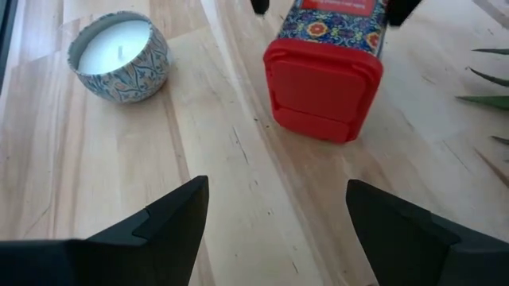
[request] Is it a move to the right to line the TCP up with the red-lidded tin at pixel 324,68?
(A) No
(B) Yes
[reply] (B) Yes
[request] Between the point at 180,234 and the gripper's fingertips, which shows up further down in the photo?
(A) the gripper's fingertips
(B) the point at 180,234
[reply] (B) the point at 180,234
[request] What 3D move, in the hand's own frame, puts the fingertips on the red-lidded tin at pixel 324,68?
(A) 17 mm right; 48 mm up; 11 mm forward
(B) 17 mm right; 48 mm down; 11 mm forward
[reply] (A) 17 mm right; 48 mm up; 11 mm forward
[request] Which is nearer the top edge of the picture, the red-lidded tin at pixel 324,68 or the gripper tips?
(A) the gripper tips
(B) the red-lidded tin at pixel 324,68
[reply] (B) the red-lidded tin at pixel 324,68
